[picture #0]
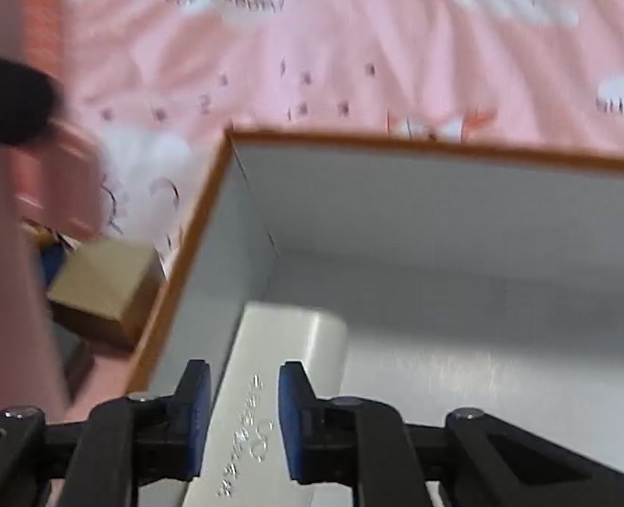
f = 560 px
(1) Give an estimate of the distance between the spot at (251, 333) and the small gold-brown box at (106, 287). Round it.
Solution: 10 centimeters
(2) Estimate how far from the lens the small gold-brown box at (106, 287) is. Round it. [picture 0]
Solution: 34 centimeters
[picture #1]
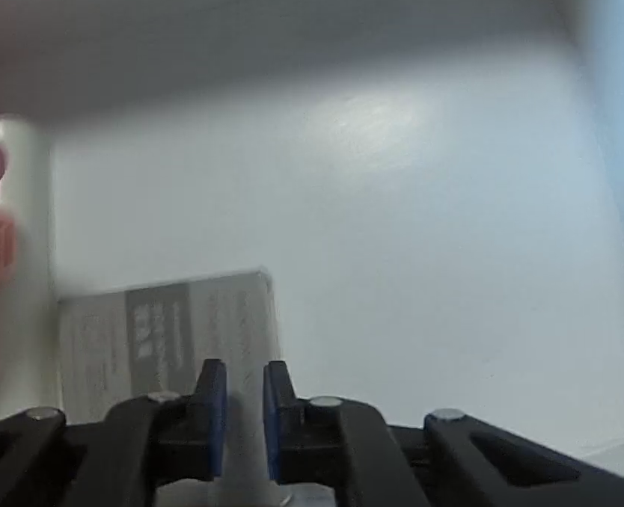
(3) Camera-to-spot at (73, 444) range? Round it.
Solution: 8 centimeters
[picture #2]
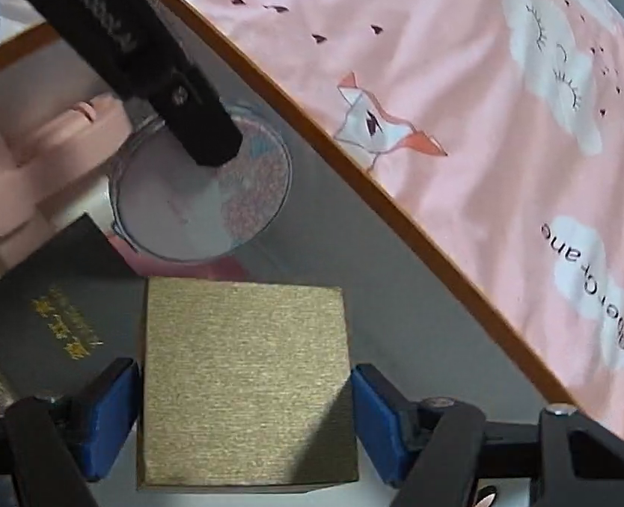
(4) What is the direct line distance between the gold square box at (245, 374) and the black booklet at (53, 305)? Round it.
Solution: 13 centimeters
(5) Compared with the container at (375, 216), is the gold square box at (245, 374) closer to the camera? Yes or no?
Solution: yes
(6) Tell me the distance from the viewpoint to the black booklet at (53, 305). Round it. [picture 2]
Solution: 22 centimeters
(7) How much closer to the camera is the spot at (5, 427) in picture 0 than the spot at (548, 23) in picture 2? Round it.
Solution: 53 centimeters
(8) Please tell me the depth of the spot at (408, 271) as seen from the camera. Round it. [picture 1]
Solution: 19 centimeters
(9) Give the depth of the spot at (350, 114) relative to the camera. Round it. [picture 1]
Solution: 21 centimeters
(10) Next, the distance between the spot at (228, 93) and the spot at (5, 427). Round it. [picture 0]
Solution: 50 centimeters
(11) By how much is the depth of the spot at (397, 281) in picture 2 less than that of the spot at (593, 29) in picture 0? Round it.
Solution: 35 centimeters
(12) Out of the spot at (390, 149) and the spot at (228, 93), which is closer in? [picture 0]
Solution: the spot at (390, 149)
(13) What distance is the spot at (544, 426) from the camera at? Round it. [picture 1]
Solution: 18 centimeters
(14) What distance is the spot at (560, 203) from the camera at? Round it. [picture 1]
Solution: 19 centimeters
